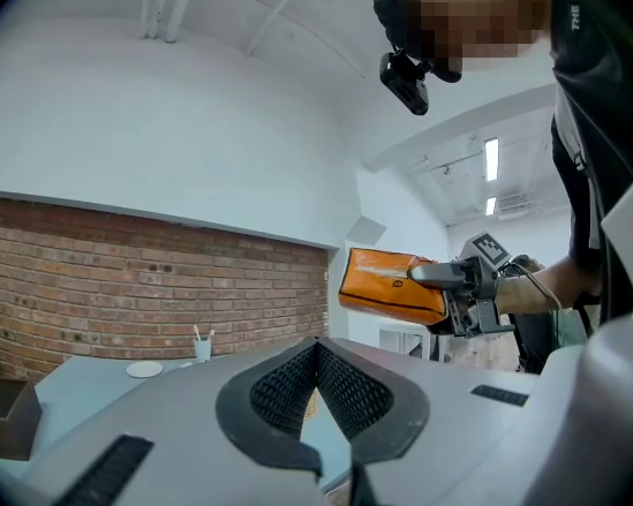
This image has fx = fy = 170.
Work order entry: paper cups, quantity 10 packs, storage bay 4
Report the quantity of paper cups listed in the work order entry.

10 packs

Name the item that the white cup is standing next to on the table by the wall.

A white plate

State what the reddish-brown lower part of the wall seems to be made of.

Brick

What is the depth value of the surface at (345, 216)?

Estimated at 126.9 cm.

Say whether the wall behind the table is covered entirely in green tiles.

No, it isn't.

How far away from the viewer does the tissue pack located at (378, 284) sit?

About 22.8 cm.

